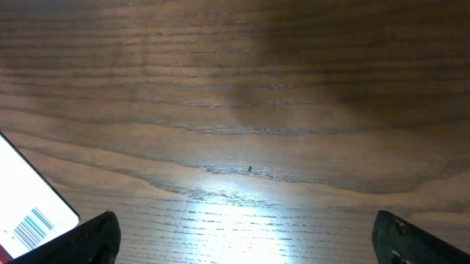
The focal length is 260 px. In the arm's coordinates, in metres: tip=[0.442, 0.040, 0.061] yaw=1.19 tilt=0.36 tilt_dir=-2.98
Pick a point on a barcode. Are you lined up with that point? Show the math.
Barcode: at (31, 231)
Going straight down, the gripper lands at: (263, 182)
Offset right in the picture ≈ -0.185 m
Offset up in the picture ≈ -0.050 m
Picture right, in the arm's axes = (cos(yaw), sin(yaw)) = (cos(1.19), sin(1.19)) = (0.372, 0.928)
Picture up, in the arm's axes = (-sin(yaw), cos(yaw)) = (-0.928, 0.372)
Move = offset right × picture right + offset up × picture up = -0.185 × (0.372, 0.928) + (-0.050) × (-0.928, 0.372) = (-0.022, -0.190) m
Target = tip + move = (0.442, 0.040) + (-0.022, -0.190) = (0.420, -0.150) m
Length of the move = √((-0.022)² + (-0.190)²) = 0.191 m
Lined up (within 0.02 m)? 0.191 ≥ 0.02, so no
